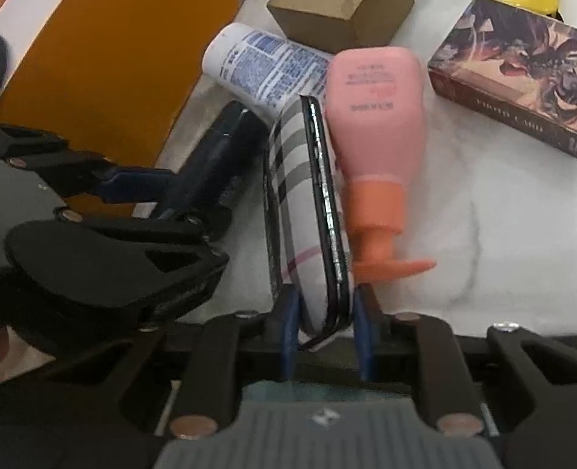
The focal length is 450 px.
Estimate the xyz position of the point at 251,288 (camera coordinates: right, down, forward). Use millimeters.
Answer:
(-18, 25, 212)

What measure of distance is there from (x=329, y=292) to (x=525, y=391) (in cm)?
7.5

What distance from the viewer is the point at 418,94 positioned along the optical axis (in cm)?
18.0

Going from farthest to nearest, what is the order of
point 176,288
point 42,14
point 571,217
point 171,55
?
point 42,14, point 171,55, point 571,217, point 176,288

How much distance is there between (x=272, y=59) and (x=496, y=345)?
0.665 ft

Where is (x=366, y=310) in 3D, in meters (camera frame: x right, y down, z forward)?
(0.019, 0.019, 0.109)

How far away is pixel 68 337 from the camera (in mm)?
105

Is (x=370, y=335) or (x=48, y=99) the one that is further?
(x=48, y=99)

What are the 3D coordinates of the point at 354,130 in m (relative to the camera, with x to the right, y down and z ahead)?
(0.026, -0.041, 0.177)

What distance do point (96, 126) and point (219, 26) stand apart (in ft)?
0.39

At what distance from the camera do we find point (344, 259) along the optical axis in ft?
0.46

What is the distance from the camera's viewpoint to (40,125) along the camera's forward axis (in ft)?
0.68

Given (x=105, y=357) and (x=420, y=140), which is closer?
(x=105, y=357)

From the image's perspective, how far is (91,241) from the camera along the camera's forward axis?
5.06 inches

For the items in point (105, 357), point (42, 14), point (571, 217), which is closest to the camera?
point (105, 357)

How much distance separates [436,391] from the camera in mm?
67

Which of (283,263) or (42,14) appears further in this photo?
(42,14)

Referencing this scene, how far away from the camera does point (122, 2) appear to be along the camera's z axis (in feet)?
0.73

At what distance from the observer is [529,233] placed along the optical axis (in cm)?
17.3

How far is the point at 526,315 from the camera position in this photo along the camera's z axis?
164 millimetres

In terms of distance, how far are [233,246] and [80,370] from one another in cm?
15.4

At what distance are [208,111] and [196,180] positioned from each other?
8.7 centimetres

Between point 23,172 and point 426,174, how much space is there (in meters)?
0.17
